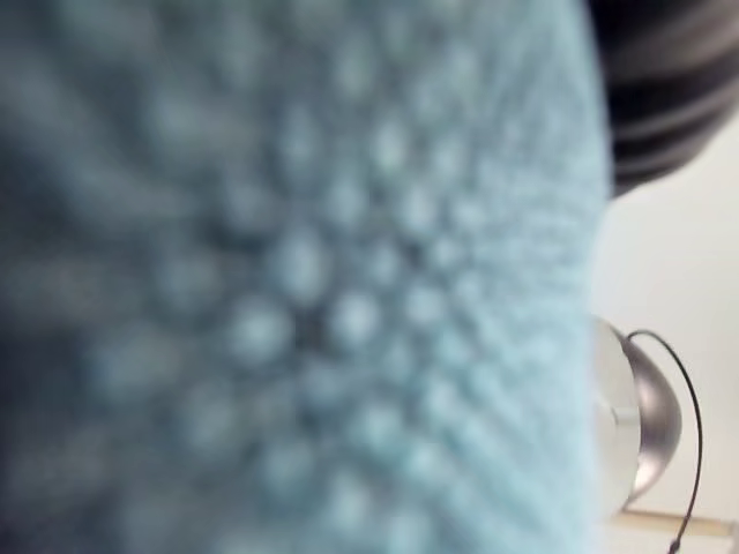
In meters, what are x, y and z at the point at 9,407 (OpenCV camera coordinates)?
(-0.065, 0.021, 0.061)

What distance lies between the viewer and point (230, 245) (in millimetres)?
41

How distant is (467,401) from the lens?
7.0 cm

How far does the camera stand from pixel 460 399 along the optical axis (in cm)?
6.9

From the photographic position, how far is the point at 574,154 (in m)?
0.08

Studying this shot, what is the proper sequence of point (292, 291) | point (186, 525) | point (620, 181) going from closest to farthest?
1. point (292, 291)
2. point (186, 525)
3. point (620, 181)

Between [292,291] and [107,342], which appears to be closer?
[292,291]

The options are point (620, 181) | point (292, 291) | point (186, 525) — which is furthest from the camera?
point (620, 181)

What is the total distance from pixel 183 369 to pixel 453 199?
0.07 meters

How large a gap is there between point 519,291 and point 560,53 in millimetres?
48

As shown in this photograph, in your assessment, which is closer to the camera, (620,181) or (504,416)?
(504,416)

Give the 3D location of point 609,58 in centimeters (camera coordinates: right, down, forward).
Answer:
(4.0, -4.0, 6.1)

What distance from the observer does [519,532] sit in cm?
6.6

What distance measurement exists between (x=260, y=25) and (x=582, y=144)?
74 mm

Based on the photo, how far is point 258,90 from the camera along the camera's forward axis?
3.9 cm

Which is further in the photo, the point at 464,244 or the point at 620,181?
the point at 620,181

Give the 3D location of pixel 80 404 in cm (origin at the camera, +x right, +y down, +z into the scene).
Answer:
(-5.7, 2.2, 6.7)

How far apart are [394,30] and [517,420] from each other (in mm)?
79

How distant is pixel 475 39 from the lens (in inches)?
2.62

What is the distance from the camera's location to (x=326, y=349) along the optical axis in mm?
62

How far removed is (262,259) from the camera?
4.2cm

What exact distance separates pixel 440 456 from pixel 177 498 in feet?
0.17
